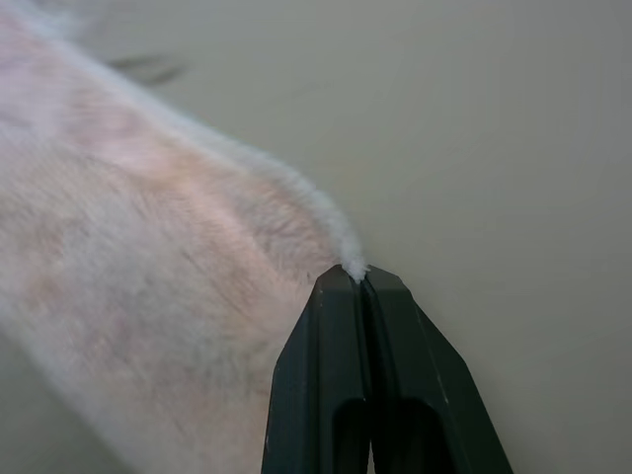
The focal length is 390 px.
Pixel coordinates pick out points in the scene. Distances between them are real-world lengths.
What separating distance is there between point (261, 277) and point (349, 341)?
0.04 metres

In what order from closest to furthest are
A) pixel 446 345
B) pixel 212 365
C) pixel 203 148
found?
pixel 446 345 → pixel 212 365 → pixel 203 148

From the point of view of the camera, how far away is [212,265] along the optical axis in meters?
0.10

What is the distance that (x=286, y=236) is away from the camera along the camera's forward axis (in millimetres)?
103

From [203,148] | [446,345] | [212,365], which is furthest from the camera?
[203,148]

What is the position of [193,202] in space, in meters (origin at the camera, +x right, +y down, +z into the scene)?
(-0.033, -0.010, 0.109)

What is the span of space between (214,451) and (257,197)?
0.06 m

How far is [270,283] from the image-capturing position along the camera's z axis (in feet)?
0.33

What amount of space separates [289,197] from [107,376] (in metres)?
0.06

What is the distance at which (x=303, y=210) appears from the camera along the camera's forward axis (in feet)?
0.34

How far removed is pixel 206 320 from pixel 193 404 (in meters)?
0.02

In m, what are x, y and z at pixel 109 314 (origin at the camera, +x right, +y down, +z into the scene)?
(-0.052, 0.019, 0.099)

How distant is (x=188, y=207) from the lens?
0.11 metres

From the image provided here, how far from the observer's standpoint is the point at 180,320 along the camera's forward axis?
0.10 metres

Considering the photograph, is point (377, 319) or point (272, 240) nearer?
point (377, 319)

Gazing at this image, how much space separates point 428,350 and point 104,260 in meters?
0.09

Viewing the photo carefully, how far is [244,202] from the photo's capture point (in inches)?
4.25

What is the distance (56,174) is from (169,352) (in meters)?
0.07

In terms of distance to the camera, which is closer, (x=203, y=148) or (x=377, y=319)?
(x=377, y=319)

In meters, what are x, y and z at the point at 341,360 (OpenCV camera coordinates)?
(0.005, 0.020, 0.064)

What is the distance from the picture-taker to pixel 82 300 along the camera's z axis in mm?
101

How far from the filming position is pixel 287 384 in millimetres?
62

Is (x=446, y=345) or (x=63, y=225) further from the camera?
(x=63, y=225)
